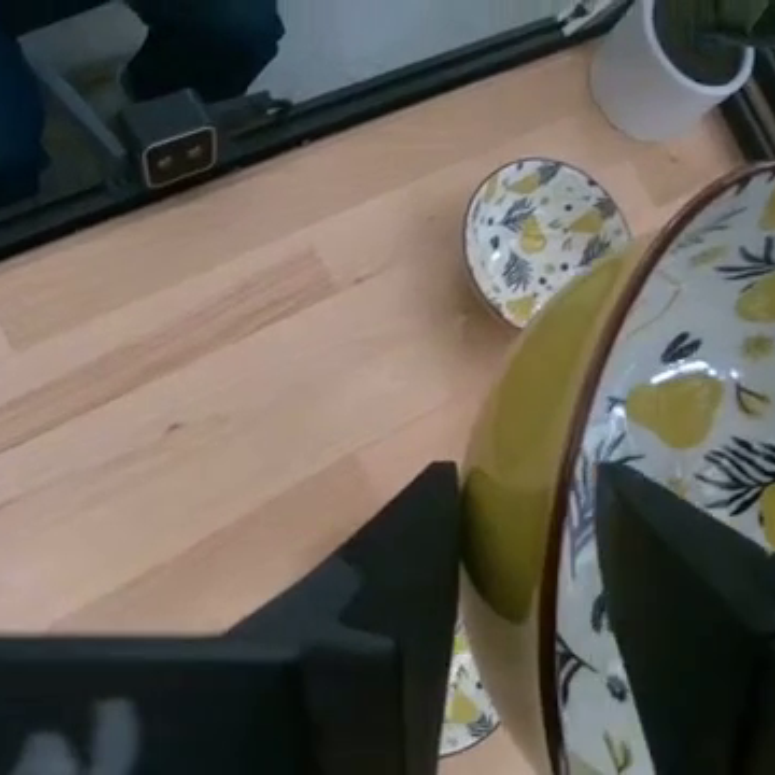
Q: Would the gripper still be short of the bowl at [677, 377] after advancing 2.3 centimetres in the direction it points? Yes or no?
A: Yes.
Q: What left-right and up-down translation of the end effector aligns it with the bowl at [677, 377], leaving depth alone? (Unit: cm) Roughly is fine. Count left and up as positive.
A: (-4, 0)
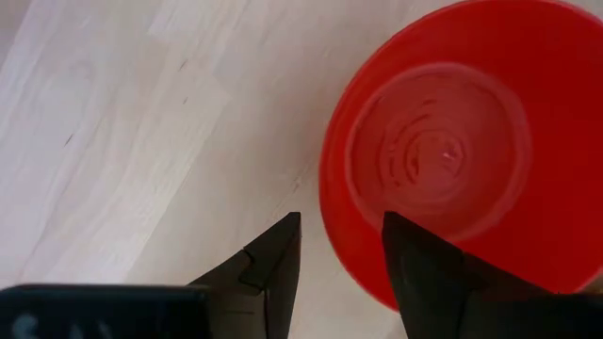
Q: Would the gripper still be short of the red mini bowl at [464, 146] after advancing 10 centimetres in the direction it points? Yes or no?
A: No.
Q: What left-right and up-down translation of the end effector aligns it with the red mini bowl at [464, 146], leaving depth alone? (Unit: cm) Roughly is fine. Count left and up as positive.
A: (-7, 2)
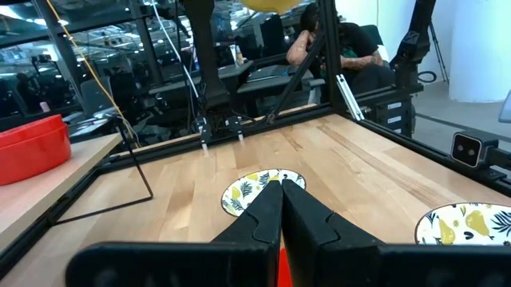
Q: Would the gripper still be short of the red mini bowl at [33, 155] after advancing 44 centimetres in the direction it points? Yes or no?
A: No.
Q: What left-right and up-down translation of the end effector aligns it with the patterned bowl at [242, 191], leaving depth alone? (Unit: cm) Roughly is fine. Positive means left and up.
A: (3, -15)
